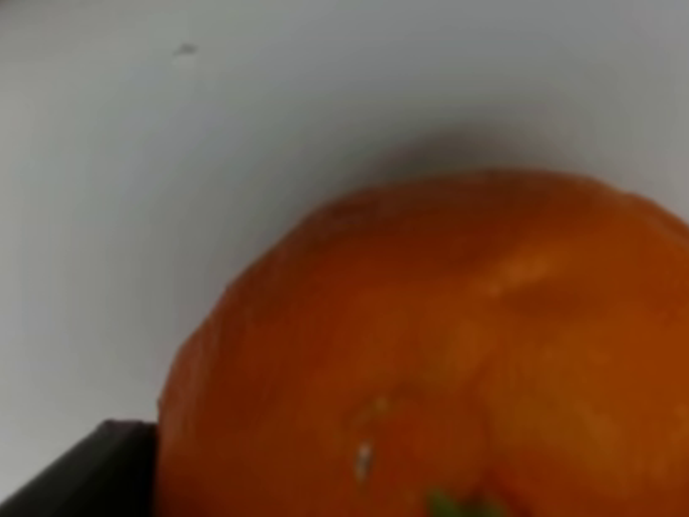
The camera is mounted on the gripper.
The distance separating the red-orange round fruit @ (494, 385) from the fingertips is 4 cm.
